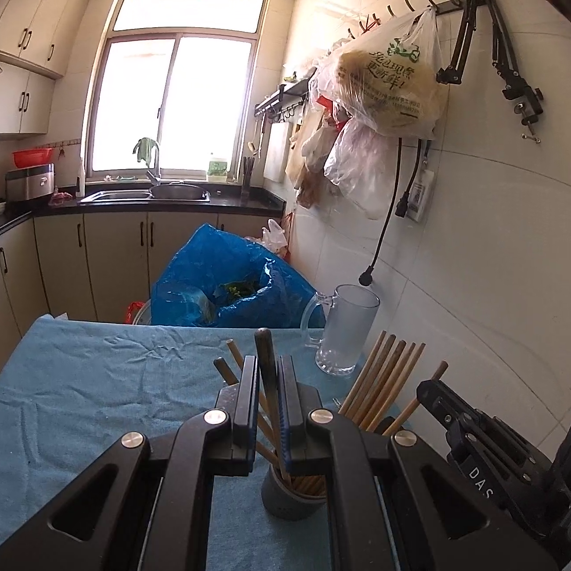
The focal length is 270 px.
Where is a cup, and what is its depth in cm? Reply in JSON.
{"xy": [342, 316], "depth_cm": 42.4}
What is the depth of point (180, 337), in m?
0.49
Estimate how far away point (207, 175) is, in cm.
174.3
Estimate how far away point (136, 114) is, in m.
1.44
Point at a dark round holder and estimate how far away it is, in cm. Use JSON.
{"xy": [287, 504], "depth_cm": 20.3}
